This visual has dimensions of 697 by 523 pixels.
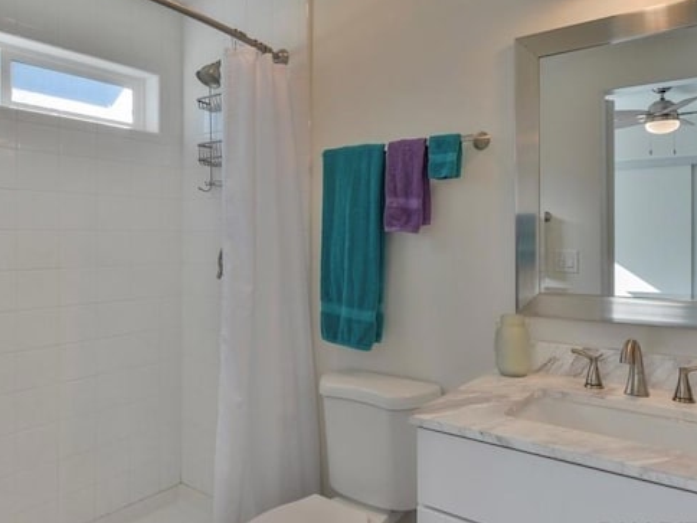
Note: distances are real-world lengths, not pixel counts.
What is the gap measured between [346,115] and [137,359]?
1471mm

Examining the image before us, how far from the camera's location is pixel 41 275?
2.14 meters

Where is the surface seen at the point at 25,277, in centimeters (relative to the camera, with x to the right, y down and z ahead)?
(-127, 6, 209)

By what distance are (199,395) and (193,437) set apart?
21 centimetres

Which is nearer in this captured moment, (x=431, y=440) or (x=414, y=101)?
(x=431, y=440)

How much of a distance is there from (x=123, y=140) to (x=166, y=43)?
1.82ft

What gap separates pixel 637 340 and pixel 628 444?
1.56 feet

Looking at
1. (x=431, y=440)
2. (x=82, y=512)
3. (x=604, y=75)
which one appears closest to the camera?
(x=431, y=440)

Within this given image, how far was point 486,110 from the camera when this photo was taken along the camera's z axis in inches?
66.4

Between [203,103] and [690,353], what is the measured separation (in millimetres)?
2117

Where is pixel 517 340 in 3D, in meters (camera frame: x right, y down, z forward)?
(0.49, 0.23, 1.54)

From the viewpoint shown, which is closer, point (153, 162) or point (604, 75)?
point (604, 75)

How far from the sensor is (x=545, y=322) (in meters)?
1.60

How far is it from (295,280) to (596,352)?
42.8 inches

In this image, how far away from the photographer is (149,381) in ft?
8.29

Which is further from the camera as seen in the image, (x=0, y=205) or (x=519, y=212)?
(x=0, y=205)

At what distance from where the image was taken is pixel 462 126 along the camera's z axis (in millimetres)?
1735

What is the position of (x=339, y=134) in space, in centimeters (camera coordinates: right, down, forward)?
(-4, -49, 206)

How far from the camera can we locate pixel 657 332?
4.68 feet

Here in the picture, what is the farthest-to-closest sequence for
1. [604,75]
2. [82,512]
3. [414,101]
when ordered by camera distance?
[82,512] > [414,101] > [604,75]

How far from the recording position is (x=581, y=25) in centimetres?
150

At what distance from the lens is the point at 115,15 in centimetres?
238

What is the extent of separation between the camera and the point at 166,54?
8.47ft
